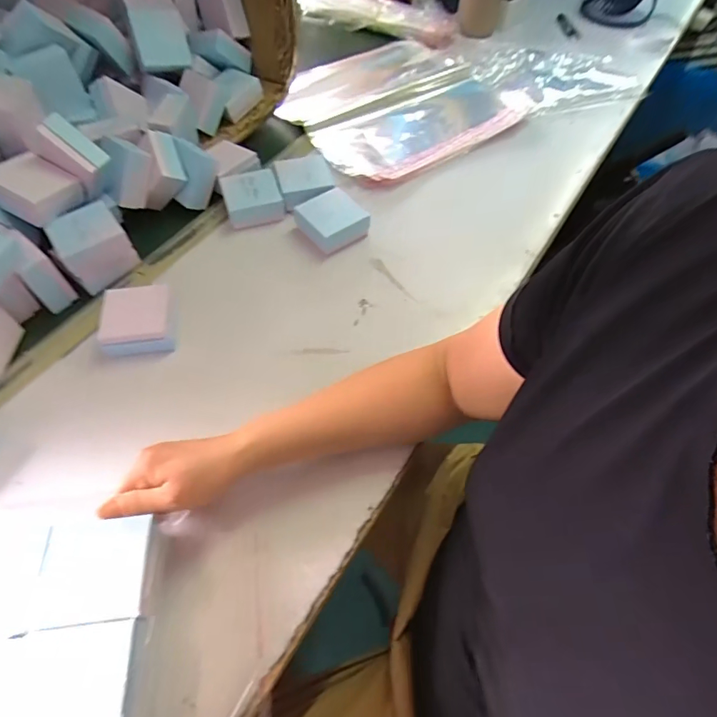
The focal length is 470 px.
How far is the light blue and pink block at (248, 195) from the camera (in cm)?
66.5
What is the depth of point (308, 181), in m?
0.659
